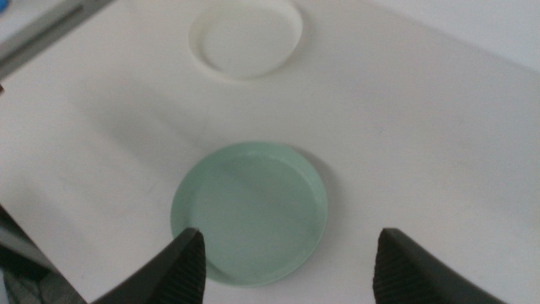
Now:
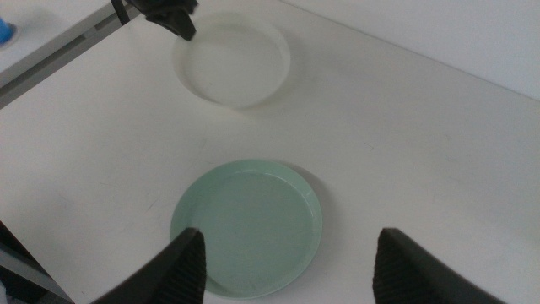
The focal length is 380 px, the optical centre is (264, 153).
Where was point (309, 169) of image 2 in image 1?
[315, 153]
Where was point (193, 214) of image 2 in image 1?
[195, 199]
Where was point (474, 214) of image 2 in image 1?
[487, 203]
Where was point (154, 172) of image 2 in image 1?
[155, 154]
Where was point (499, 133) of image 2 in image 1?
[516, 117]
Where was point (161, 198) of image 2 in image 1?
[162, 180]
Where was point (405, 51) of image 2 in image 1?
[420, 28]
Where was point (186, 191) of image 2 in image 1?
[187, 174]
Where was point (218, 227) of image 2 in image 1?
[221, 212]
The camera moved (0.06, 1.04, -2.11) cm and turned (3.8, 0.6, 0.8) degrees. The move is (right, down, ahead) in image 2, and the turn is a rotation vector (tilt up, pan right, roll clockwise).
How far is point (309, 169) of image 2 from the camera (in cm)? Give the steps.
In image 1: (315, 153)
Lens distortion: small
Corrected for the turn = (315, 153) rotated by (-3.8, -0.6, -0.8) degrees = (311, 178)
Disparity in y = 178 − 169 = 9 px, too small to triangulate
Depth by eye ≈ 52.1 cm
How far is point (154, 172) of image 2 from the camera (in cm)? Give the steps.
In image 1: (155, 154)
Lens distortion: small
Corrected for the turn = (155, 154) rotated by (-3.8, -0.6, -0.8) degrees = (151, 181)
Disparity in y = 181 − 172 = 9 px, too small to triangulate
Depth by eye ≈ 54.5 cm
